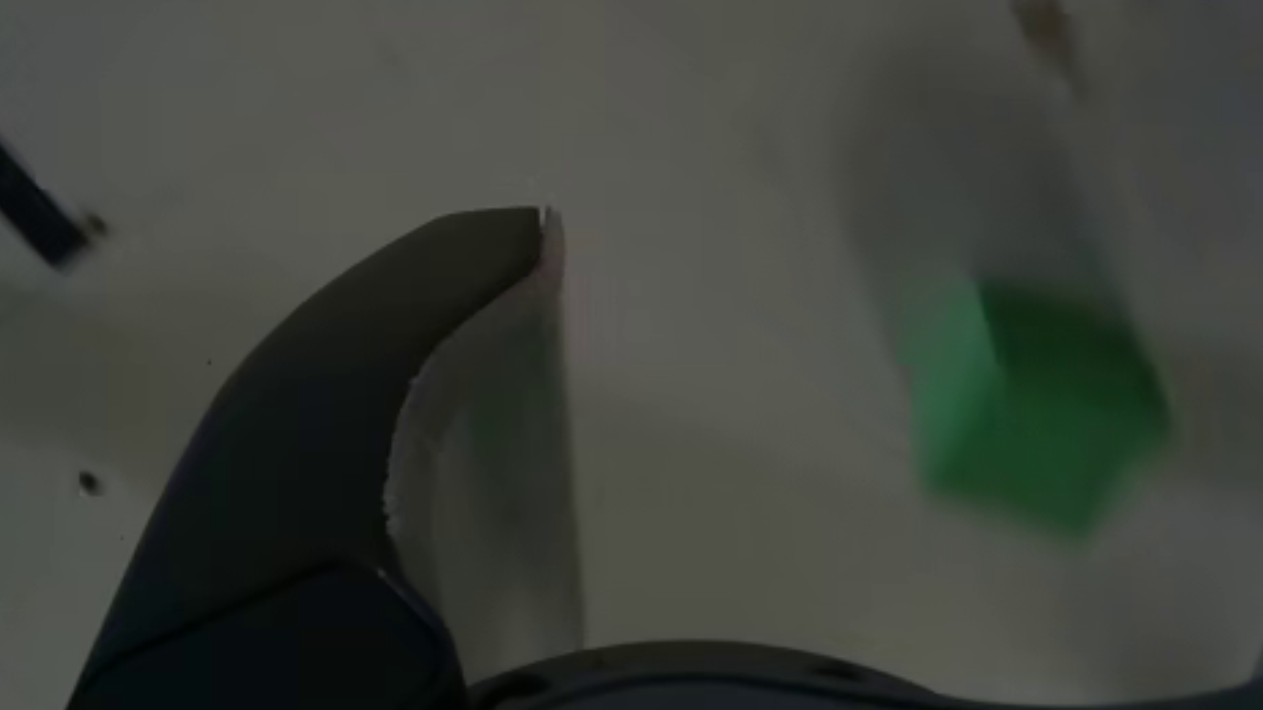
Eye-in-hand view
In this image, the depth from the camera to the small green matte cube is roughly 8.8 inches.
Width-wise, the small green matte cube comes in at 2.4 inches.
